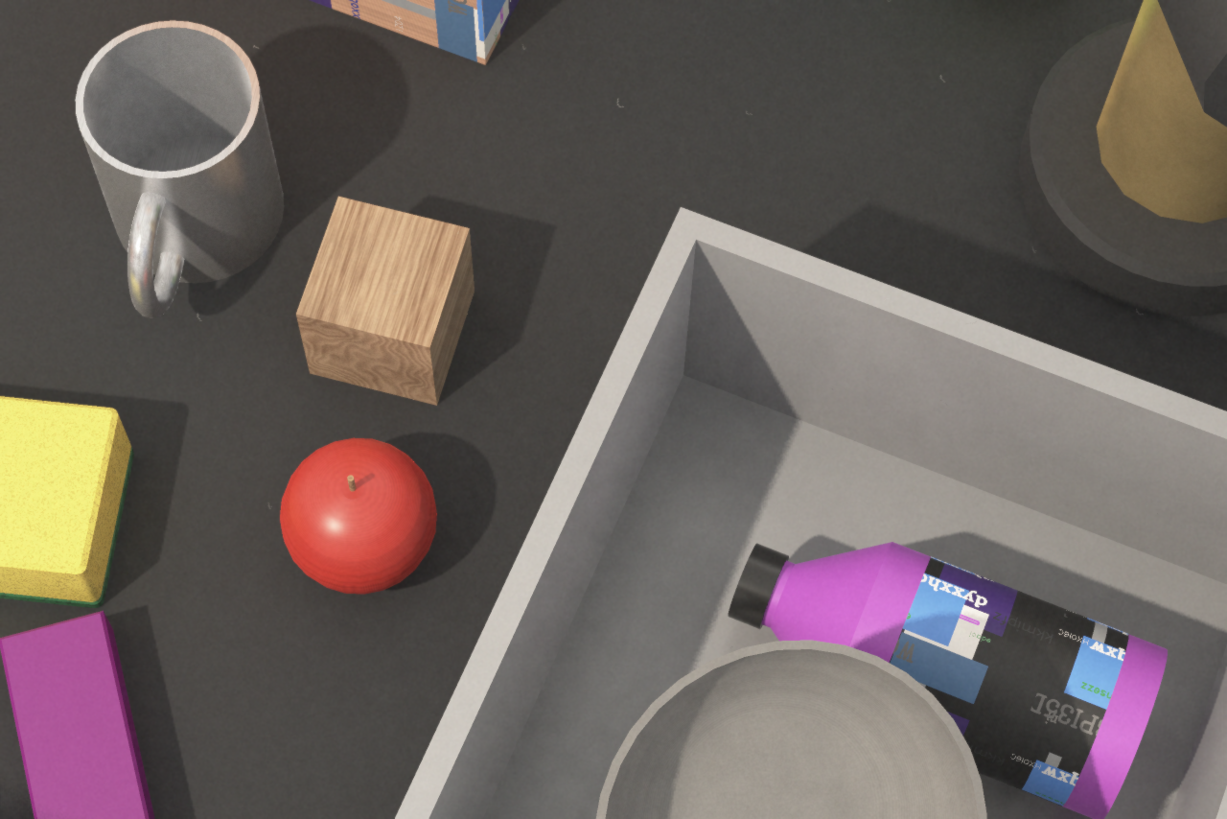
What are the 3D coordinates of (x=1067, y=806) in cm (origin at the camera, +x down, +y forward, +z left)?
(14.6, 90.3, -16.7)

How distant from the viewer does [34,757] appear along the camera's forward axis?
2.999 feet

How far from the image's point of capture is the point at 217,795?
934 millimetres

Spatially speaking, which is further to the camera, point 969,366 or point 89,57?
point 89,57

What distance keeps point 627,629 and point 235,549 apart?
0.16 meters

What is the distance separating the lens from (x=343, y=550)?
92.5 centimetres

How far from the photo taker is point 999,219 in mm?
1042

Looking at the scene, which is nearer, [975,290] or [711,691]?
[711,691]

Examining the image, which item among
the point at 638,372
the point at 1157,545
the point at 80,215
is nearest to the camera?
the point at 638,372

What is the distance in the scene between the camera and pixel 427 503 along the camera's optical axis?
94.1cm

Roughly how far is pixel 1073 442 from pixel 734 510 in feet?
0.46

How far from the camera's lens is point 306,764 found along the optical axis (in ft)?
3.08

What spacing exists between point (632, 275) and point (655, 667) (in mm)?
173

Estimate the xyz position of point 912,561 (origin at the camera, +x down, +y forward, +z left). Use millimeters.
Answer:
(56, 909, -110)

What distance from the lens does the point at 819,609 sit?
0.91 meters

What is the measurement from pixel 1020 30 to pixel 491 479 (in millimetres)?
313

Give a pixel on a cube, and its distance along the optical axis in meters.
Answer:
(386, 300), 0.961 meters

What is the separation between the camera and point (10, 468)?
944 mm
